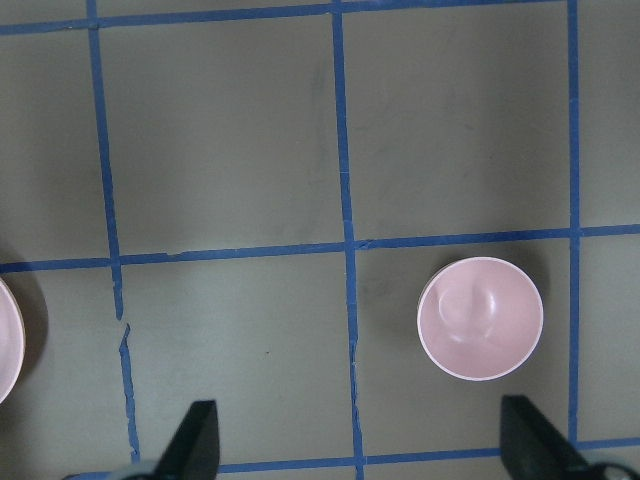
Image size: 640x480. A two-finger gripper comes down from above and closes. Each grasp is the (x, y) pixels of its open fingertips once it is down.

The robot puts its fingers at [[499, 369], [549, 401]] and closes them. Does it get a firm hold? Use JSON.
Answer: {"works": false, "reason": "finger_hits_object"}

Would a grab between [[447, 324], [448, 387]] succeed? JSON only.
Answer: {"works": true}

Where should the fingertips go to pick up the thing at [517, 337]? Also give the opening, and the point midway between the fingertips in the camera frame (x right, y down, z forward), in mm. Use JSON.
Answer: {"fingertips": [[484, 317], [548, 310]], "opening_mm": 64, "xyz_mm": [195, 72, 464]}

